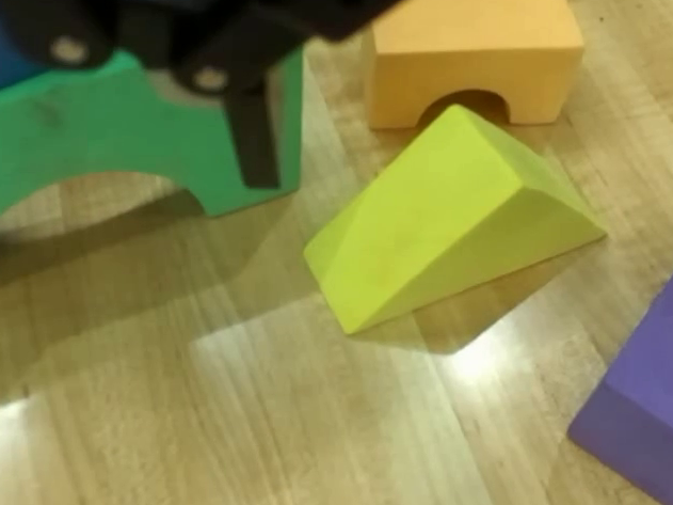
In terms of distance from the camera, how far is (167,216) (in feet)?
0.84

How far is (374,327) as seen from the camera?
0.774ft

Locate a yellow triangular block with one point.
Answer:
(443,222)

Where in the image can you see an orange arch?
[477, 41]

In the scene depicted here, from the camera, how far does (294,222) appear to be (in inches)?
10.15

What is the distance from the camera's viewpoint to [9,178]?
0.20 m
